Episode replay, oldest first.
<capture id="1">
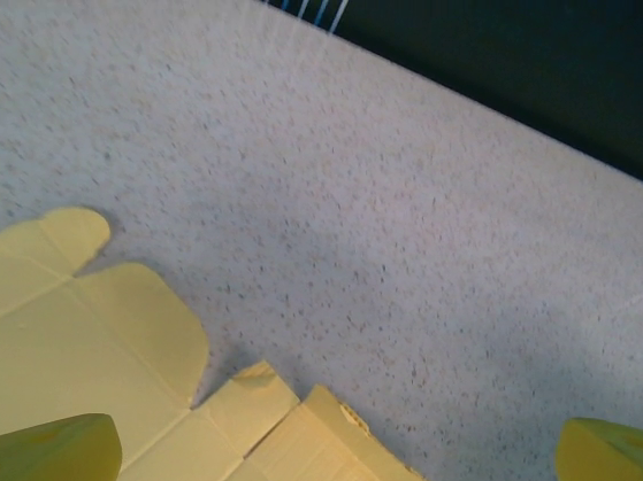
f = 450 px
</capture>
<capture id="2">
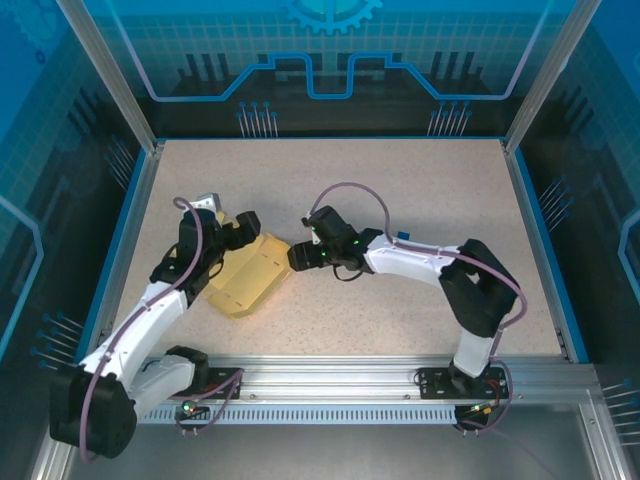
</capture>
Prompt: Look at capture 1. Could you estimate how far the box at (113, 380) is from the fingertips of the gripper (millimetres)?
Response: About 186 millimeters straight-line.

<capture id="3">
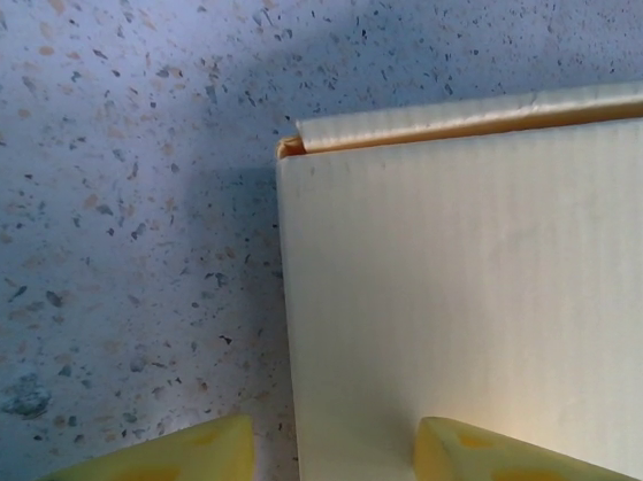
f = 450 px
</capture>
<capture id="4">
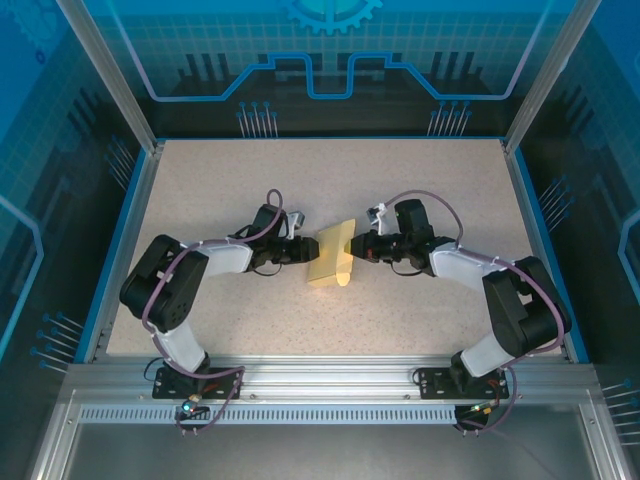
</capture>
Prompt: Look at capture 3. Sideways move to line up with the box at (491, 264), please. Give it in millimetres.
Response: Maybe 34 millimeters right.

